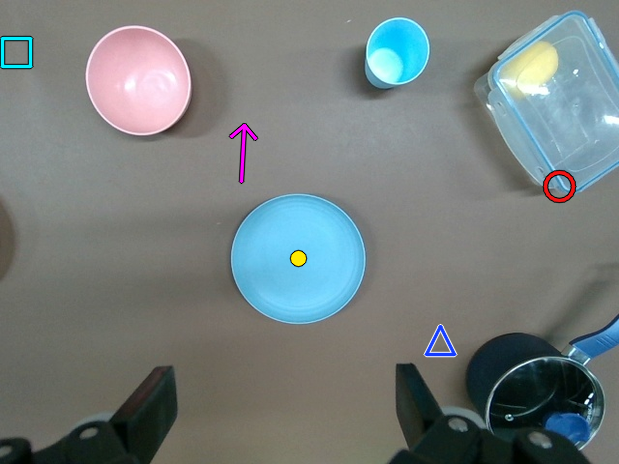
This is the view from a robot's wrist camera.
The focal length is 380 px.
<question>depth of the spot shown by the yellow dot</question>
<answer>It's roughly 58.4 cm from the lens.</answer>
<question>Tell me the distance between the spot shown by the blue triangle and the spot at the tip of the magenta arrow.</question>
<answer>That's roughly 46.2 cm.</answer>
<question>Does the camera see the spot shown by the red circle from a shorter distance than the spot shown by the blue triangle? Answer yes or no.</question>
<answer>Yes</answer>
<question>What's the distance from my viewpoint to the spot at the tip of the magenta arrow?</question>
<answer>Its depth is about 55.3 cm.</answer>
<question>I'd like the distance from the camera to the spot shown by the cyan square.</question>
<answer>Approximately 53.4 cm.</answer>
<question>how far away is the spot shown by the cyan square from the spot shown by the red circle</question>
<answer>78.2 cm</answer>
